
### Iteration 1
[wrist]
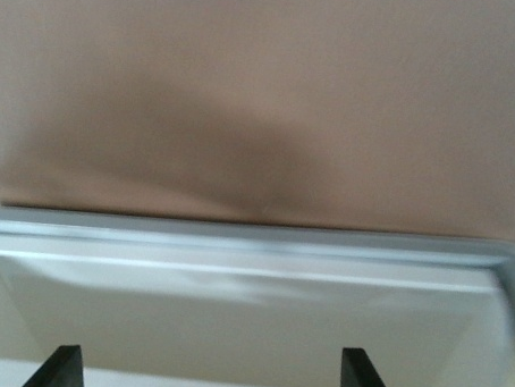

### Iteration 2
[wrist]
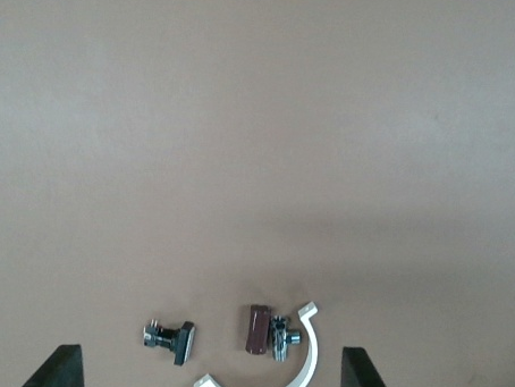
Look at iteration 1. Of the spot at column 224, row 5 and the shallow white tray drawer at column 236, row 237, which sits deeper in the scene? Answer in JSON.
{"value": "shallow white tray drawer at column 236, row 237"}
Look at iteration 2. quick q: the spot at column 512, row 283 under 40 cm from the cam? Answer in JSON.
{"value": false}

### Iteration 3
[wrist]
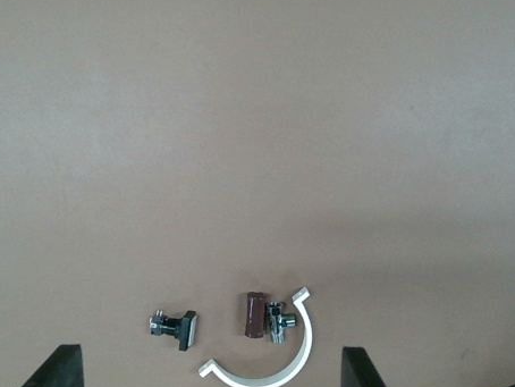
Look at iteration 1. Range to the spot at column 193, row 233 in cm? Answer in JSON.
{"value_cm": 21.2}
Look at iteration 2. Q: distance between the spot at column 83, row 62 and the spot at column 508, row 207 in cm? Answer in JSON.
{"value_cm": 61.0}
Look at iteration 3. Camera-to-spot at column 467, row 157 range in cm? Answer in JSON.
{"value_cm": 66.0}
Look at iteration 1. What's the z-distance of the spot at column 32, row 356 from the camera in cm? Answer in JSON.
{"value_cm": 25.8}
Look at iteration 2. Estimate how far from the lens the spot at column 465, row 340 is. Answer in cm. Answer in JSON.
{"value_cm": 64.1}
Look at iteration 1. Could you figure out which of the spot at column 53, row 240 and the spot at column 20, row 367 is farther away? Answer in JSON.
{"value": "spot at column 53, row 240"}
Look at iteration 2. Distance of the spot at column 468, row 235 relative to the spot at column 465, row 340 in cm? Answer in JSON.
{"value_cm": 15.6}
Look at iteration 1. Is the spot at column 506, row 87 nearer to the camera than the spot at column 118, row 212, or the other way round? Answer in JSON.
{"value": "spot at column 506, row 87"}
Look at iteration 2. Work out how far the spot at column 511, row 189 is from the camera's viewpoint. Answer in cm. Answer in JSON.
{"value_cm": 62.9}
